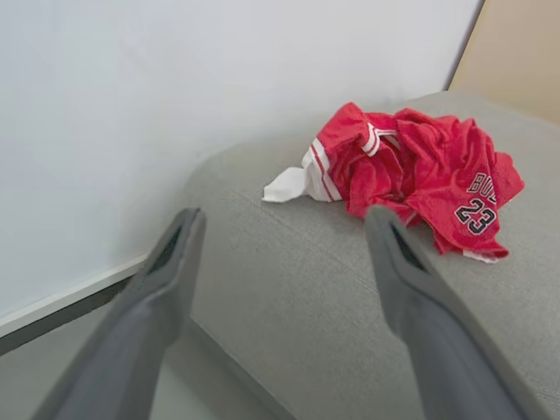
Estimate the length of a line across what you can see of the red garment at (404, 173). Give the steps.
Physical size ≈ 23.1 cm
Edges: (309, 150), (510, 199)
Apparent size = sqrt((510 - 309)^2 + (199 - 150)^2) = 207 px
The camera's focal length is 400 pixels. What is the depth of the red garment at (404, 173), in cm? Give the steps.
Depth = focal length * physical size / apparent size = 400 * 23.1 / 207 = 44.6 cm
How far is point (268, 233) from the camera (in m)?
0.480
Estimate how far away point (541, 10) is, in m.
1.260
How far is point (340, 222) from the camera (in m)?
0.470
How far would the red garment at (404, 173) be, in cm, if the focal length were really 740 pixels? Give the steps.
Depth = focal length * physical size / apparent size = 740 * 23.1 / 207 = 82.6 cm
